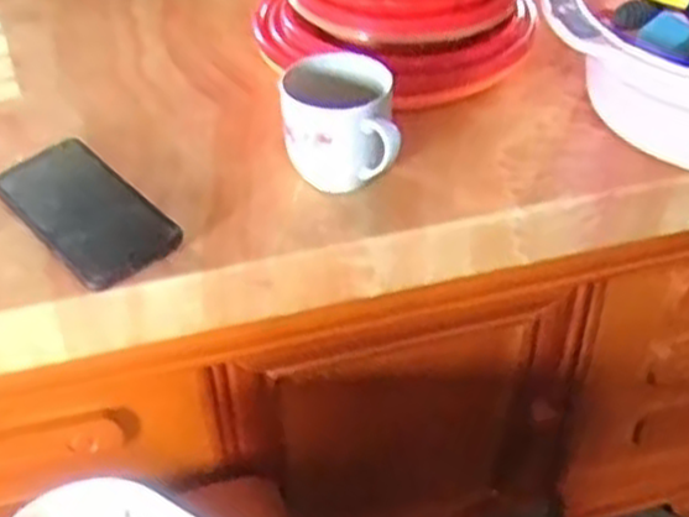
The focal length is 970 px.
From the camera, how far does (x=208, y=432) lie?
0.801m

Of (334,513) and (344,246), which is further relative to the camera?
(334,513)

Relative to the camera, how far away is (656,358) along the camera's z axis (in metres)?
0.913

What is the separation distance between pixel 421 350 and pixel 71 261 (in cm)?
32.7

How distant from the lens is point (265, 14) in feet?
2.665

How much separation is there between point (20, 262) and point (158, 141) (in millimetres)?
160

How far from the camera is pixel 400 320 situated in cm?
78.2

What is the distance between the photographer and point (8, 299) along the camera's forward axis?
0.635 m

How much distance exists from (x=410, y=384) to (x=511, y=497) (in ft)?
0.699

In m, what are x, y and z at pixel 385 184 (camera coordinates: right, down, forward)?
(0.030, -0.055, 0.719)

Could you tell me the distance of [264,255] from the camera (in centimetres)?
66.7

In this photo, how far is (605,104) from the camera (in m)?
0.730

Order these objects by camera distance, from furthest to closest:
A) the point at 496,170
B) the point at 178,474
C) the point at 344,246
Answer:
the point at 178,474, the point at 496,170, the point at 344,246

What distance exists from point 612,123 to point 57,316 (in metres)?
0.430

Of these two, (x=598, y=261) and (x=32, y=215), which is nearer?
(x=32, y=215)

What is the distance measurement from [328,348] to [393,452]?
23.1 centimetres

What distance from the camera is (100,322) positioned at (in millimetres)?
654

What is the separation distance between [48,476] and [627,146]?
529 millimetres

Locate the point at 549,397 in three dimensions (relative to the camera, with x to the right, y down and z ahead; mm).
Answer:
(194, 131, 912)

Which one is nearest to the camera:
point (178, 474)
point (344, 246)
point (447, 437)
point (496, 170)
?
point (344, 246)

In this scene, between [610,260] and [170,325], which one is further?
[610,260]

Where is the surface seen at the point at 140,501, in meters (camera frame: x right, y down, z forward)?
(-0.142, 0.169, 0.670)

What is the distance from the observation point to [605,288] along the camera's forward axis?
0.803 meters
